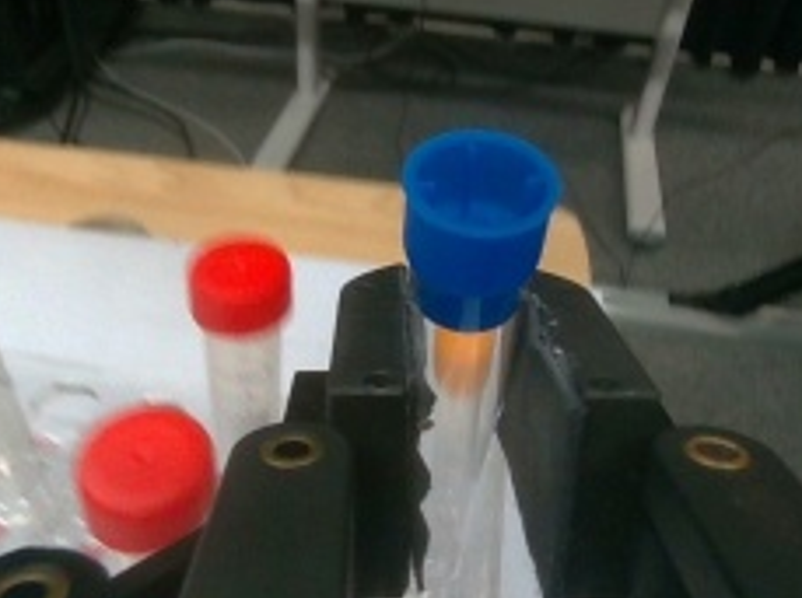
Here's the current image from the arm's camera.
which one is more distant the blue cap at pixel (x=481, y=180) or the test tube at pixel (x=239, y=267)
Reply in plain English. The test tube lies farther out.
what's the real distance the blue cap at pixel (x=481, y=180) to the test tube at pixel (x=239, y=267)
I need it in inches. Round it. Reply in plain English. 3 inches or so.
